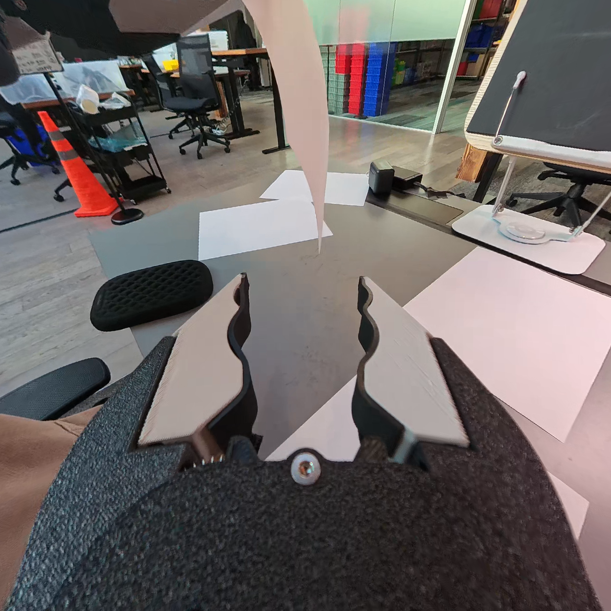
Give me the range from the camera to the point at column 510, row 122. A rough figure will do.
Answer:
Approximately 42 cm.
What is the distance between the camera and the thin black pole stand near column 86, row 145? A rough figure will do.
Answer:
Maybe 182 cm.
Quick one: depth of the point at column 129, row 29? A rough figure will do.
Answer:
The depth is 18 cm.
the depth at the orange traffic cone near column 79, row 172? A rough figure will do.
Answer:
Roughly 205 cm.
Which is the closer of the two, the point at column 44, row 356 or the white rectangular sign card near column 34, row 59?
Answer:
Going with the point at column 44, row 356.
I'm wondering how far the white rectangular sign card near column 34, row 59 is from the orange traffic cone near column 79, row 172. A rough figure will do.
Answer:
Somewhere around 76 cm.
